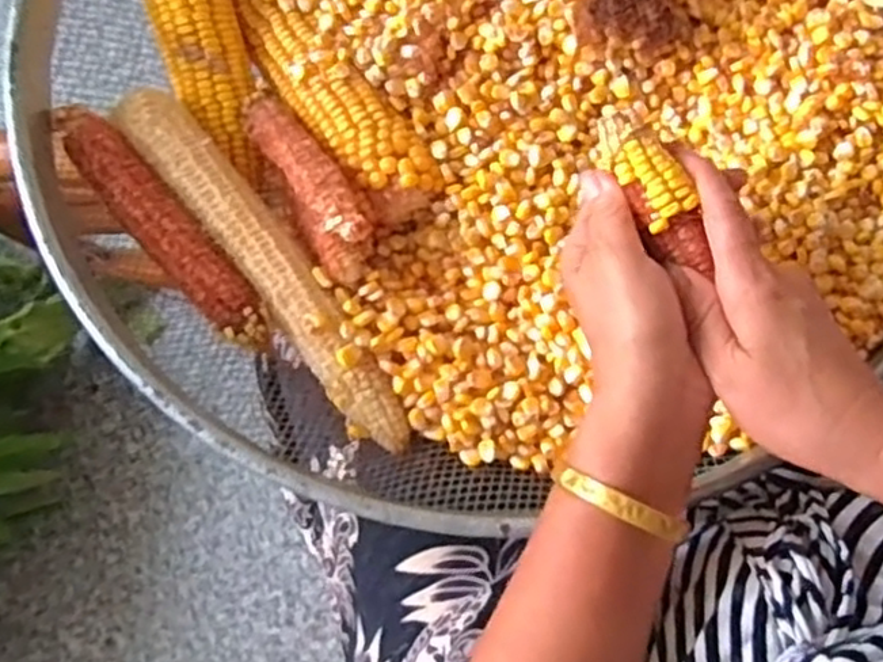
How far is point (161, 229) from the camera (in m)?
0.413
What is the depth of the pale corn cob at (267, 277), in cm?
43.4
